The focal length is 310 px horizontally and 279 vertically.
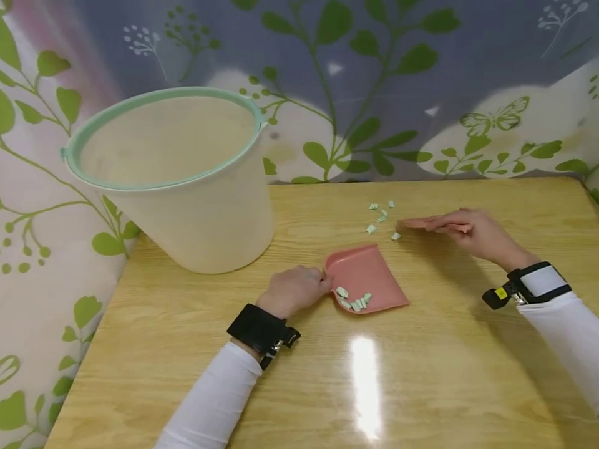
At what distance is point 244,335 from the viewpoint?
413 mm

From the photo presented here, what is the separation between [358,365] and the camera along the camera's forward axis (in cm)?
47.7

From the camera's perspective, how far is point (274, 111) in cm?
58.0

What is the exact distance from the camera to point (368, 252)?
1.978 ft

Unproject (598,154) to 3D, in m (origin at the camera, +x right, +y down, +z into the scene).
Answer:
(0.629, -0.164, 0.613)

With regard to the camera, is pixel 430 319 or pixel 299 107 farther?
pixel 299 107

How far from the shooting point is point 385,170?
69.6cm

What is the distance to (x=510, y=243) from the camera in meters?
0.43

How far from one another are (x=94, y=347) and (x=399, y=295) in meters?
0.53

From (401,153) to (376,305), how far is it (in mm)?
355

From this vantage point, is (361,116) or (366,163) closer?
(361,116)

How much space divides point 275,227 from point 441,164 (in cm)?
39.9

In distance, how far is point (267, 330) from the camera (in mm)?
422

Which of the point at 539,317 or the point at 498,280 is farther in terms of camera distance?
the point at 498,280

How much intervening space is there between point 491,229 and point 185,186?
1.374 feet

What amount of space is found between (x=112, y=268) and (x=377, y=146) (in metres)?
0.57

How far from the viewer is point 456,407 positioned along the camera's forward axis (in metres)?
0.43

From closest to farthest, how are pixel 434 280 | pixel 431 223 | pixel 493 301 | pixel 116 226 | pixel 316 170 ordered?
pixel 493 301 < pixel 431 223 < pixel 434 280 < pixel 116 226 < pixel 316 170

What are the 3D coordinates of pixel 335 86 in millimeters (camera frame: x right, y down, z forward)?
(63, -261, 532)

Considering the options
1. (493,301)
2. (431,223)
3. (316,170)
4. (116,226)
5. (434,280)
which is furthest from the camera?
(316,170)

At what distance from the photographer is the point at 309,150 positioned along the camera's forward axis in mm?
663

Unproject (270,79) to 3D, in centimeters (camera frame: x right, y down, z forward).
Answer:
(-4.7, -26.8, 52.7)

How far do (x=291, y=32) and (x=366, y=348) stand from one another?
0.54 meters
